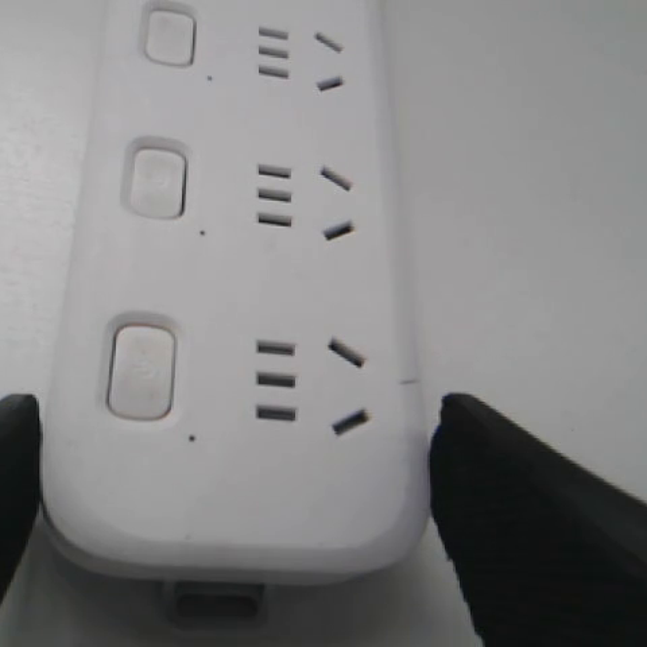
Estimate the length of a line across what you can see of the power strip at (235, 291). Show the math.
Real span ≈ 6.7 cm
Endpoints: (66, 291), (405, 291)
Span in pixels = 405 − 66 = 339 px
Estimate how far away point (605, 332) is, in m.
0.188
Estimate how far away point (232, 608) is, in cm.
12.9
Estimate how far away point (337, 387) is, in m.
0.122
